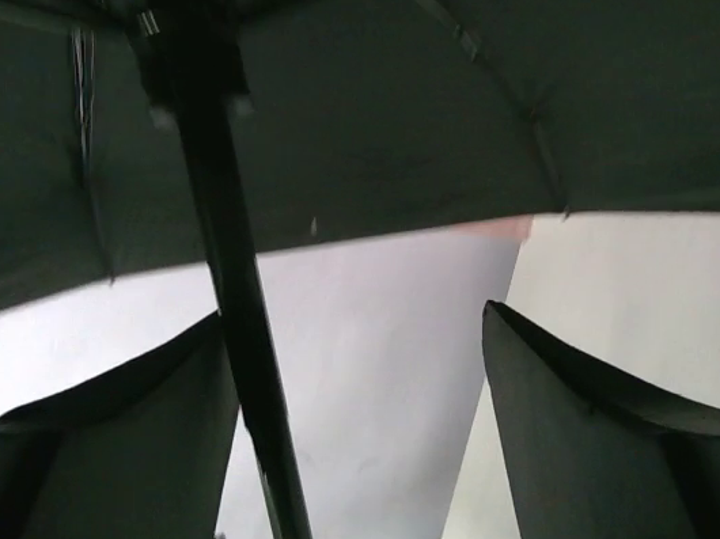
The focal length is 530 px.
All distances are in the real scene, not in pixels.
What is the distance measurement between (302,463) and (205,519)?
0.68 meters

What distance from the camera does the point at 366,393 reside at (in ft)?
2.56

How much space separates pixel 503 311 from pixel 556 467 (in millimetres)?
49

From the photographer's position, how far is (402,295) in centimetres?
79.4

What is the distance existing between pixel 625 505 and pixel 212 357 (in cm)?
8.4

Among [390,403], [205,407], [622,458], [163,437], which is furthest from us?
[390,403]

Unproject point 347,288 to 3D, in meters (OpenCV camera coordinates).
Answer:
(-0.018, 0.027, 0.773)

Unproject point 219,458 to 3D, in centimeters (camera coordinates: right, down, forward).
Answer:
(-3.2, 4.4, 12.4)

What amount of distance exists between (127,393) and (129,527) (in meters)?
0.02

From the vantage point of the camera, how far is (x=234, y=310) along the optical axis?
0.11m

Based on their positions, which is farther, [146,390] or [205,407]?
[205,407]

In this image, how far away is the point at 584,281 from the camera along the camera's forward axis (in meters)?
0.63

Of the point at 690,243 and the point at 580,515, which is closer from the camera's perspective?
the point at 580,515

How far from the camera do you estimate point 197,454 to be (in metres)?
0.11

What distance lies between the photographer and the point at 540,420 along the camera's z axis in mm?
103

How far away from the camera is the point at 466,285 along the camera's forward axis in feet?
2.69

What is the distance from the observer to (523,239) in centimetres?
79.5

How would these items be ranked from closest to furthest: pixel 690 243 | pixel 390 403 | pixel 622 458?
1. pixel 622 458
2. pixel 690 243
3. pixel 390 403

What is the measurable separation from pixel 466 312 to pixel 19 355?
603mm

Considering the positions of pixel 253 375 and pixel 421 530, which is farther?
pixel 421 530

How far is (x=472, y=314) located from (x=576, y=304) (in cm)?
20.8

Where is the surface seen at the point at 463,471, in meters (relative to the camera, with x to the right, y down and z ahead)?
(0.147, 0.285, 0.750)

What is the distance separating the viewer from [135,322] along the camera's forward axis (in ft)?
2.22
